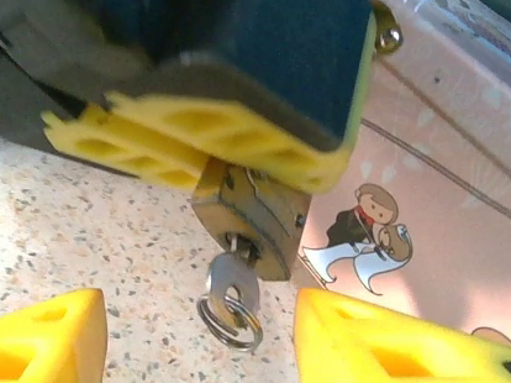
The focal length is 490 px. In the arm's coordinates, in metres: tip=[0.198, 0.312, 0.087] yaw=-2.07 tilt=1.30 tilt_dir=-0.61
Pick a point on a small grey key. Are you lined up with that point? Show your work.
Small grey key: at (231, 282)
Where the gripper would land if it went straight down: (200, 314)
Error right in the image ≈ 0.005 m
Error up in the image ≈ 0.005 m
Image right, in the arm's axes = (cos(yaw), sin(yaw)) = (cos(-2.07), sin(-2.07)) = (-0.479, -0.878)
Image up, in the arm's axes = (-sin(yaw), cos(yaw)) = (0.878, -0.479)
Move = error right * image right + error up * image up = 0.005 * (-0.479, -0.878) + 0.005 * (0.878, -0.479) = (0.002, -0.007) m
New position = tip + move = (0.198, 0.312) + (0.002, -0.007) = (0.200, 0.305) m
Length of the move = sqrt(0.002^2 + (-0.007)^2) = 0.007 m
Lined up (within 0.02 m)? 0.007 < 0.02, so yes
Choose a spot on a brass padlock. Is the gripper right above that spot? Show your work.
Brass padlock: at (259, 218)
Where the gripper would land if it went straight down: (200, 314)
Error right in the image ≈ 0.008 m
Error up in the image ≈ 0.016 m
Image right, in the arm's axes = (cos(yaw), sin(yaw)) = (cos(-2.07), sin(-2.07)) = (-0.479, -0.878)
Image up, in the arm's axes = (-sin(yaw), cos(yaw)) = (0.878, -0.479)
Move = error right * image right + error up * image up = 0.008 * (-0.479, -0.878) + 0.016 * (0.878, -0.479) = (0.010, -0.015) m
New position = tip + move = (0.198, 0.312) + (0.010, -0.015) = (0.208, 0.297) m
Length of the move = sqrt(0.010^2 + (-0.015)^2) = 0.018 m
Lined up (within 0.02 m)? 0.018 < 0.02, so yes
